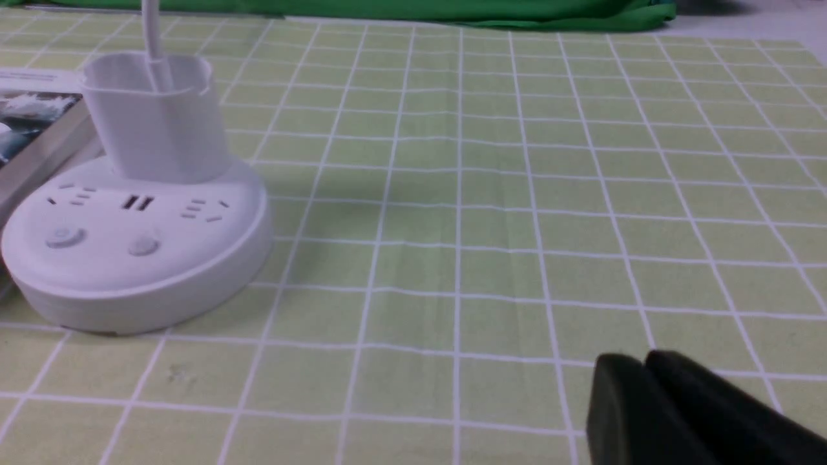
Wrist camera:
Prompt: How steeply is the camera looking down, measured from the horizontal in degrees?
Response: 40

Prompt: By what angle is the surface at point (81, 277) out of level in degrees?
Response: 13

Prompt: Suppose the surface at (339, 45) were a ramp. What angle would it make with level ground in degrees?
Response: 0

